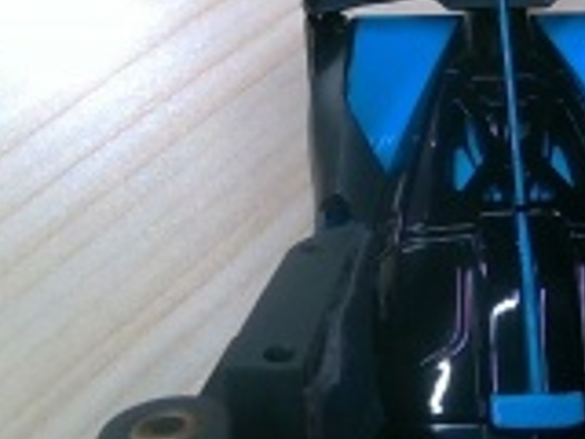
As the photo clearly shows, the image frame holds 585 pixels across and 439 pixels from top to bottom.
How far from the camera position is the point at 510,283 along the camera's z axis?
0.089 metres

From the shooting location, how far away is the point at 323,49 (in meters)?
0.129

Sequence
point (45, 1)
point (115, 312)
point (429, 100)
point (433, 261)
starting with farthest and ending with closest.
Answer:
point (45, 1), point (115, 312), point (429, 100), point (433, 261)

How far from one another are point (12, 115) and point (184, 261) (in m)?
0.054

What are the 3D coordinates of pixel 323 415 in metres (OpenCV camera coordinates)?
(0.003, 0.017, 0.071)

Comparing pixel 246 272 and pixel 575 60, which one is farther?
pixel 246 272

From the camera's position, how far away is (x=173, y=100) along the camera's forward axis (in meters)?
0.176

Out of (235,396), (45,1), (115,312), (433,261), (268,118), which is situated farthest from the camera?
(45,1)

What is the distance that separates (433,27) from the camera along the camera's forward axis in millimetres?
127

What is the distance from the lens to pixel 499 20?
12.3cm

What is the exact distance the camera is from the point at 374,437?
0.087m

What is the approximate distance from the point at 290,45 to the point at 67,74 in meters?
0.048

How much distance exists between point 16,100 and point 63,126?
0.014 m

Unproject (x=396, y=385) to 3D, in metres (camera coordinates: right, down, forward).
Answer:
(0.012, 0.019, 0.088)

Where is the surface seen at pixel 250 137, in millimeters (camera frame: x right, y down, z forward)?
(-8, -17, 168)

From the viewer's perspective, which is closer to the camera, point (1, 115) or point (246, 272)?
point (246, 272)

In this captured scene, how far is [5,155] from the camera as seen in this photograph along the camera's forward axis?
0.571ft

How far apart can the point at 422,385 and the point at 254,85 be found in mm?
103

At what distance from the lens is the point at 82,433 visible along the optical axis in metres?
0.138

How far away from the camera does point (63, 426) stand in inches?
5.48

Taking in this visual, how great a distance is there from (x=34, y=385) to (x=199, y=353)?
2.7cm

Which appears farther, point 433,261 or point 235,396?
point 433,261
